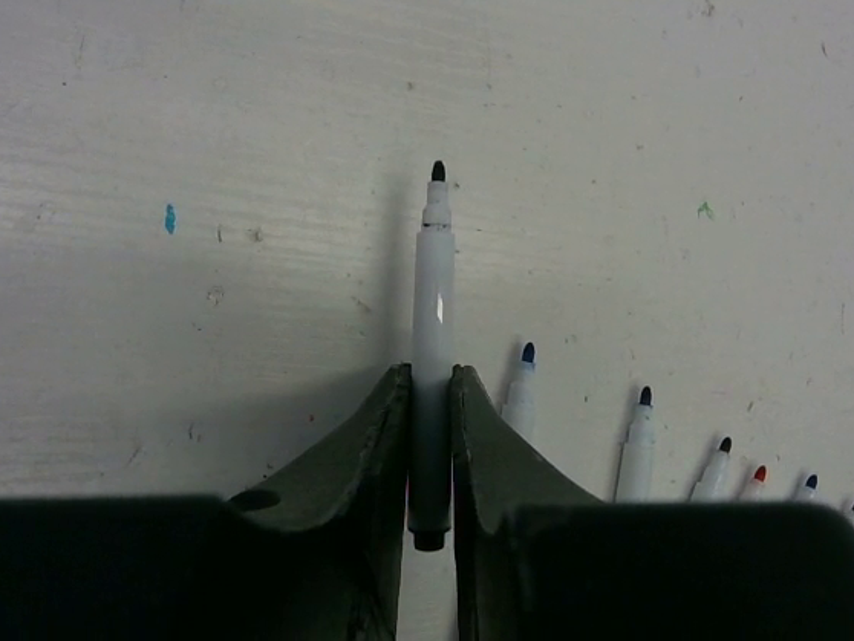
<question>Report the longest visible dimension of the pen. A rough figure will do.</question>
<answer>9 cm</answer>
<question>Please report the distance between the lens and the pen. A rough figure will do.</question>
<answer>14 cm</answer>
